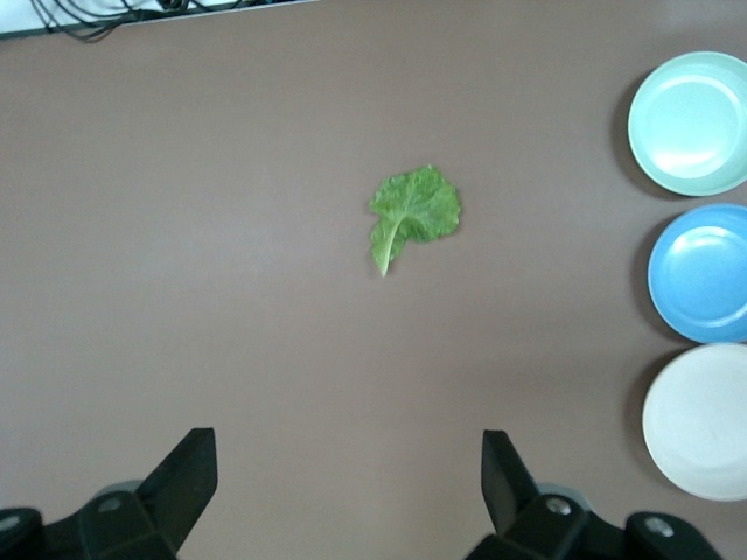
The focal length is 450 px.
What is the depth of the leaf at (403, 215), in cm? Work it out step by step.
Real size ≈ 14.1 cm
Edges: (370, 237), (450, 185)
Size in pixels = √((450 − 370)² + (237 − 185)²) = 95 px
Distance = focal length × real size / size in pixels = 450 × 14.1 / 95 = 66.8 cm
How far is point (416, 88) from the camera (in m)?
0.672
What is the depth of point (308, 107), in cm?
68.2
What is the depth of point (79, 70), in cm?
69.9
